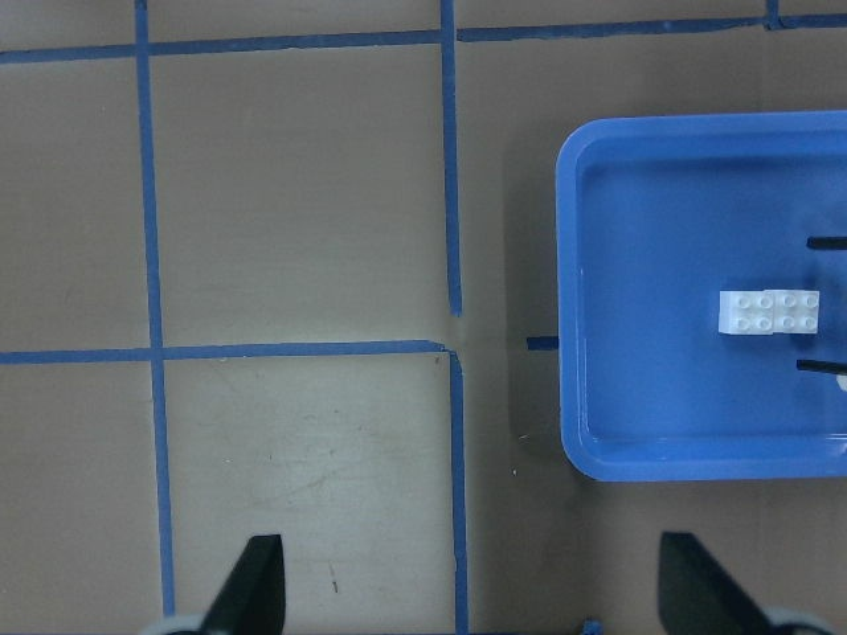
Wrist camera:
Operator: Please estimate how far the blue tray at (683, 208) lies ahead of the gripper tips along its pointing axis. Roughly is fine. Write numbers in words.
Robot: Three hundred twenty-eight millimetres
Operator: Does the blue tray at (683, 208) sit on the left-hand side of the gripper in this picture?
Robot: No
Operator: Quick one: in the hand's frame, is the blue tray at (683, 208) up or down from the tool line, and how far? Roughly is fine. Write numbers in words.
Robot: One hundred seven millimetres up
